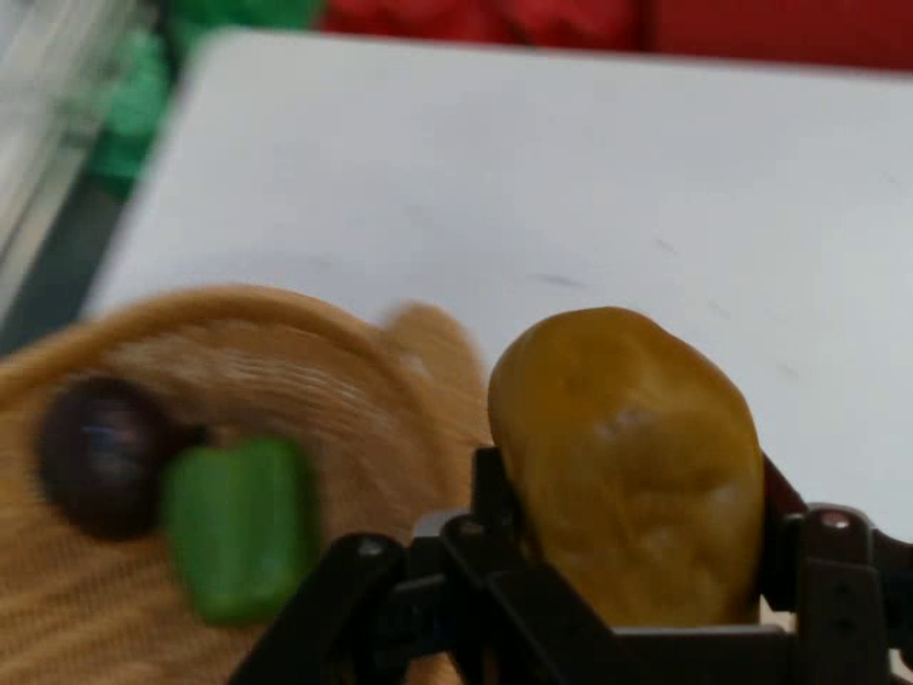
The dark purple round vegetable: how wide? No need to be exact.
6 cm
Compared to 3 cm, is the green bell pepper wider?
Yes
